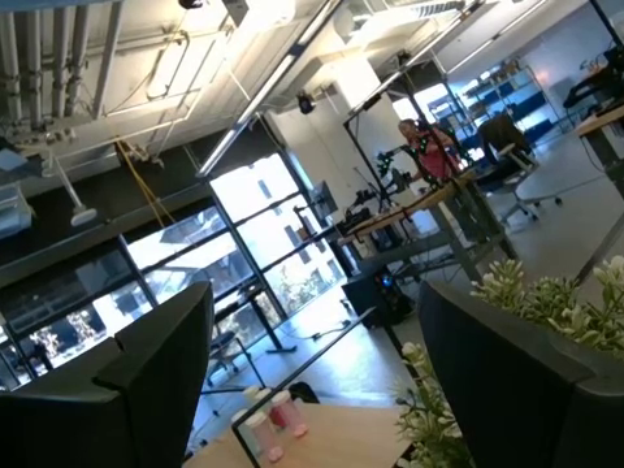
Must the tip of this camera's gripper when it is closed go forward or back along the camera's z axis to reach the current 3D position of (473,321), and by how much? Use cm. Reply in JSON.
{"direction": "back", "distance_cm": 2.7}

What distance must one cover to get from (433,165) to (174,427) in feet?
10.364

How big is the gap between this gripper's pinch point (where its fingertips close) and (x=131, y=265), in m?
4.488

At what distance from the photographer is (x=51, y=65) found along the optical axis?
2283 mm

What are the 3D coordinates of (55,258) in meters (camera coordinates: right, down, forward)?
(-2.467, 0.230, 3.905)

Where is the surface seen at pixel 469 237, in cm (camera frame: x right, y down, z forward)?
(112.5, 2.3, 308.3)

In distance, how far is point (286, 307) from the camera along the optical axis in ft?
15.266

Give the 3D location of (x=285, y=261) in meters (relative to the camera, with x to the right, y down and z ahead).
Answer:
(-0.298, 0.304, 4.615)

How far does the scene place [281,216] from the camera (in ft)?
14.932

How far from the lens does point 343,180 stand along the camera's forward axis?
14.725 ft

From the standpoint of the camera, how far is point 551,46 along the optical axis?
452.0 cm

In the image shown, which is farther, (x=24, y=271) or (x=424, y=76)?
(x=424, y=76)

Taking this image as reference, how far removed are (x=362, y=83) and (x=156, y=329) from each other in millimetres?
4550

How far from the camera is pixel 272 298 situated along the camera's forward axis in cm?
445.6

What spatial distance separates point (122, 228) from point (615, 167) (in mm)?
3904

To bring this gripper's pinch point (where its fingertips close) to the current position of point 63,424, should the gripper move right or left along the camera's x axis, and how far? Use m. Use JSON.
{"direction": "left", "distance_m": 0.032}

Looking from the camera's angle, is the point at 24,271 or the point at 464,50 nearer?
the point at 24,271

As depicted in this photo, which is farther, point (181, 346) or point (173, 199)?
point (173, 199)

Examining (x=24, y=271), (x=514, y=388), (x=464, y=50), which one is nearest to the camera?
(x=514, y=388)

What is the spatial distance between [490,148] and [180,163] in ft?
9.773

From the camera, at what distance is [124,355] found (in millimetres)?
67

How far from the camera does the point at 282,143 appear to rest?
177.92 inches

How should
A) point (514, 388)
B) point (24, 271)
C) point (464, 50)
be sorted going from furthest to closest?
point (464, 50) → point (24, 271) → point (514, 388)

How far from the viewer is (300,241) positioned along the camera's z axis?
463.3 centimetres

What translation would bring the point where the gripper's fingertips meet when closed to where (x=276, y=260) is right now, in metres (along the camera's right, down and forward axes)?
(-0.398, 0.269, 4.464)

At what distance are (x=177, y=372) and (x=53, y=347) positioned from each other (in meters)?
4.540

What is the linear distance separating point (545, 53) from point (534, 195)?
5.710 feet
